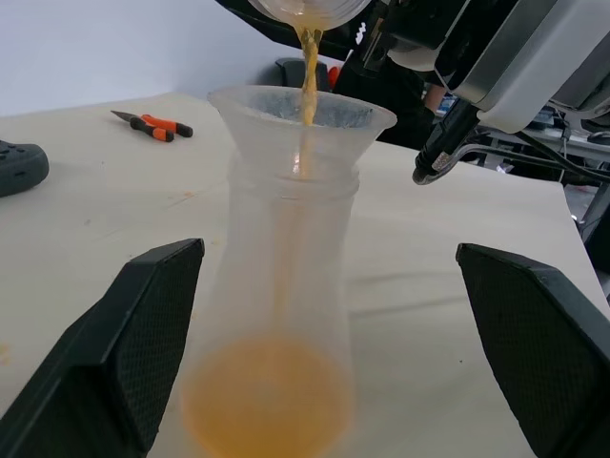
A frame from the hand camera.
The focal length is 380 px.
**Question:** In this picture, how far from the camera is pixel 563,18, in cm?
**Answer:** About 9.3cm from the camera.

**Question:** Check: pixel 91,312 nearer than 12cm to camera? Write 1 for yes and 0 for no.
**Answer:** 1

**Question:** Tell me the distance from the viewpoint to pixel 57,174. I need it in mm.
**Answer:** It's roughly 415mm from the lens.

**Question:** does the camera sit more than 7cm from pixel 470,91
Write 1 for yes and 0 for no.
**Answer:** 1

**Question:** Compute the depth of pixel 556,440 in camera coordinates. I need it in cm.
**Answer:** It's about 6.3cm away.

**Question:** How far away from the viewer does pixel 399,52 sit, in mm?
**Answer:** It's roughly 138mm from the lens.

